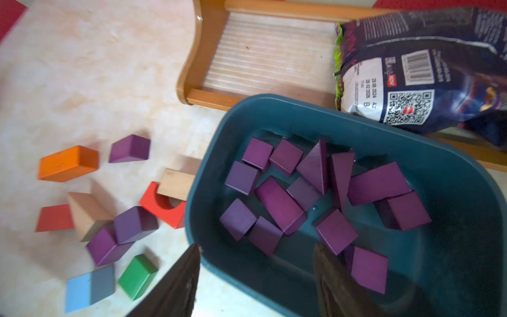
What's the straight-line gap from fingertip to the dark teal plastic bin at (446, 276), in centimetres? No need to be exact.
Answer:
18
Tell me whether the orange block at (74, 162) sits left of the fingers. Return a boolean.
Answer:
true
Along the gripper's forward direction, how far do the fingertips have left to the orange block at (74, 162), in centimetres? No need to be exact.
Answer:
14
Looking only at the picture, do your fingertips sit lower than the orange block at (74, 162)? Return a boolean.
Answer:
true
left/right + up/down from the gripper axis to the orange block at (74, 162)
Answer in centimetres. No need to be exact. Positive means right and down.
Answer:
-24, 3
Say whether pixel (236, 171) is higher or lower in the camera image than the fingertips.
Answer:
higher
